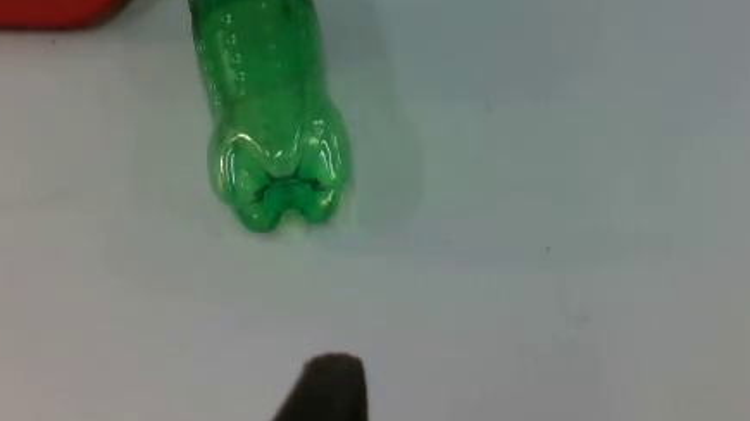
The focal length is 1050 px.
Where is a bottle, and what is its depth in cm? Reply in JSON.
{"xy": [278, 156], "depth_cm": 44.8}
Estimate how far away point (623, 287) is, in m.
0.455
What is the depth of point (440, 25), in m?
0.560
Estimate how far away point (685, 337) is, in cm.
43.9
